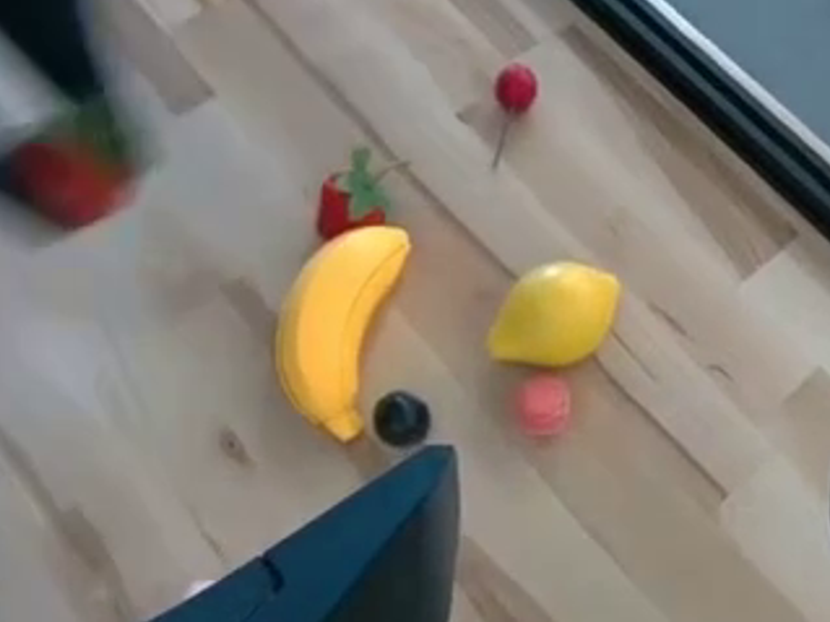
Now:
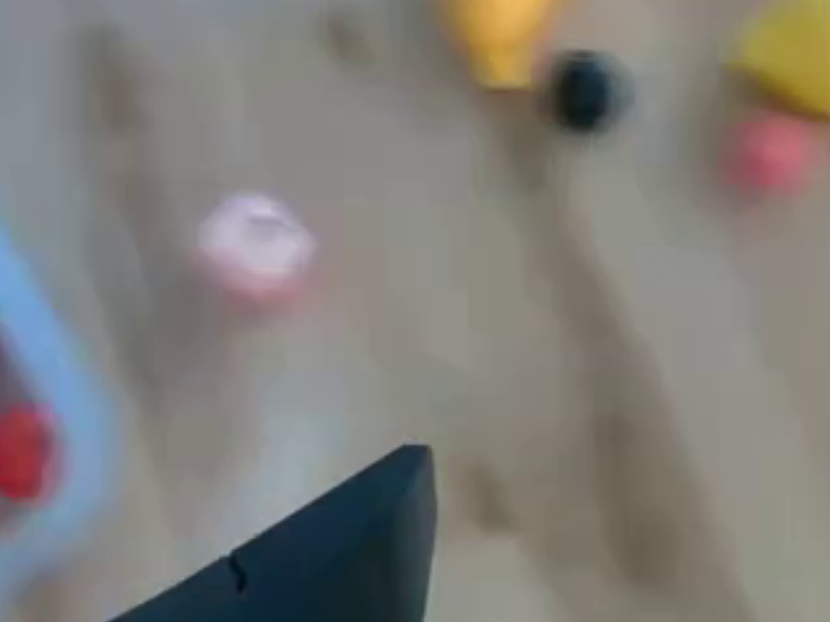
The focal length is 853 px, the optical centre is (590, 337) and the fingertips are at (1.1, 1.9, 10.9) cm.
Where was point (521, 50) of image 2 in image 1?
[354, 408]
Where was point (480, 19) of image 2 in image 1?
[315, 398]
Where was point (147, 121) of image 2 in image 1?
[111, 558]
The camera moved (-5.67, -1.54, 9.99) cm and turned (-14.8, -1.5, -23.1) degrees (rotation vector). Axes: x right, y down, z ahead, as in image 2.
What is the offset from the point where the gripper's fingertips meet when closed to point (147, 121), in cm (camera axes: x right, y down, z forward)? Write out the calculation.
Match in image 1: (111, 558)
Lens distortion: small, but there's too little parallax to triangulate reliably
Depth ≈ 24.1 cm
Right of the camera ≈ -12.7 cm
Down from the camera ≈ -6.2 cm
From the fingertips = (right, down, depth) − fingertips = (-12.7, -6.2, 24.1) − (1.1, 1.9, 10.9) = (-13.8, -8.1, 13.2) cm
Between the fingers? no
